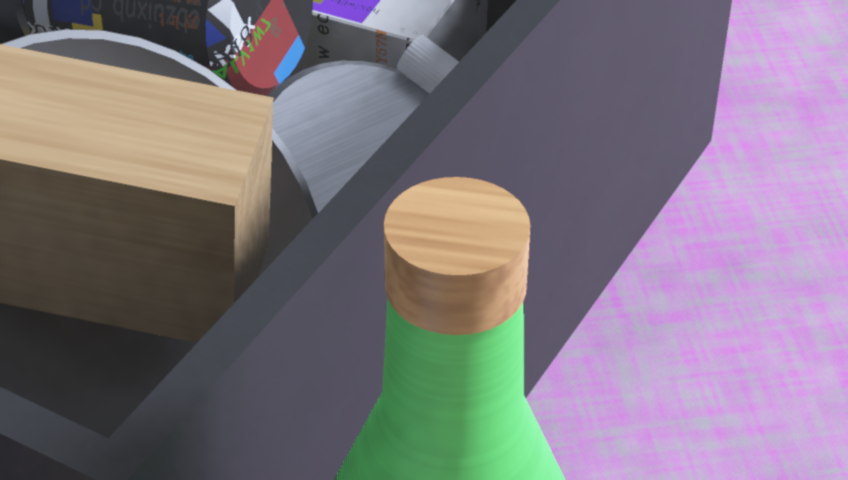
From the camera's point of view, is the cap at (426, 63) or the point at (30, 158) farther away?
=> the cap at (426, 63)
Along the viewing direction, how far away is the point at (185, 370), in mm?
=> 418 millimetres
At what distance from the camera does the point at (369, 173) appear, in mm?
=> 471 millimetres
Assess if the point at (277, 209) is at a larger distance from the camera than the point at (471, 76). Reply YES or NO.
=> YES
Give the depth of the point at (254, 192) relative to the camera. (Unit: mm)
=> 517 millimetres
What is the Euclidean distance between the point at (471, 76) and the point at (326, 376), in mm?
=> 96 millimetres
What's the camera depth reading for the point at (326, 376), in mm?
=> 472 millimetres
